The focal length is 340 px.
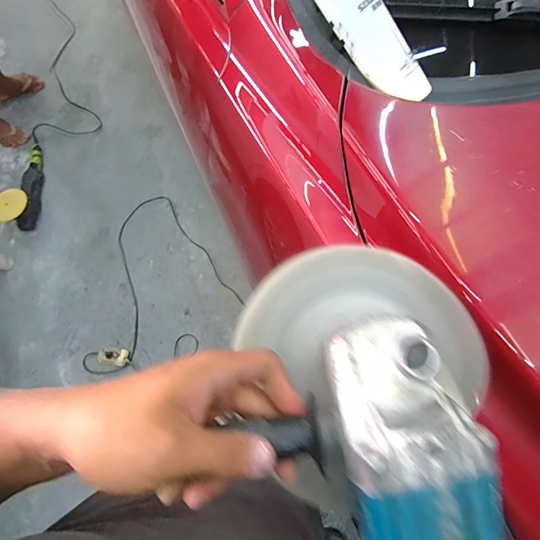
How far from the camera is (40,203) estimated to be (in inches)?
59.08

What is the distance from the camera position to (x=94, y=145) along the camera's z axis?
159.1 centimetres

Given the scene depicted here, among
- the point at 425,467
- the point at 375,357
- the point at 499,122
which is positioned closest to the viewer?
the point at 425,467

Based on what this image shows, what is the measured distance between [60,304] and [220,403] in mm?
1406

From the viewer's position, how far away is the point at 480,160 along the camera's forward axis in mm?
349

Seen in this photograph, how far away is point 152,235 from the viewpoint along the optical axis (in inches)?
59.29

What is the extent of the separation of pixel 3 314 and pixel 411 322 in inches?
65.61

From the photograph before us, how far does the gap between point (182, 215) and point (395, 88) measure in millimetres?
1253

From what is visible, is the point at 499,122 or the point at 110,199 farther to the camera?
the point at 110,199

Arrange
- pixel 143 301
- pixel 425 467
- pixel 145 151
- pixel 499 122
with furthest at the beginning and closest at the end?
pixel 145 151 > pixel 143 301 > pixel 499 122 > pixel 425 467

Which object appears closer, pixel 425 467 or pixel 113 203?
pixel 425 467

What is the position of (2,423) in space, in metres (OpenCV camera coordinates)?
(-0.175, 0.099, 0.239)

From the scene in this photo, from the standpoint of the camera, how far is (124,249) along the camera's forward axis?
4.906 ft

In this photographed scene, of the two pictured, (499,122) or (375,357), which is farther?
(499,122)

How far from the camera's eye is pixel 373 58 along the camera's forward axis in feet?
1.174

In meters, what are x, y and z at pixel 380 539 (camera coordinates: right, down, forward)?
(0.063, 0.151, 0.202)

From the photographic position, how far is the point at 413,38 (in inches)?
16.41

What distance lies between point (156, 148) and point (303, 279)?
1495 millimetres

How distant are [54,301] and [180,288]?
0.494m

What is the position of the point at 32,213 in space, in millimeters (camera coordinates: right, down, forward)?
(-1017, -248, 1487)

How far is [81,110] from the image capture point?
5.465ft

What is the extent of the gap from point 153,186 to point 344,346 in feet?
4.816

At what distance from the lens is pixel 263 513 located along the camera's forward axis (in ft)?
1.213
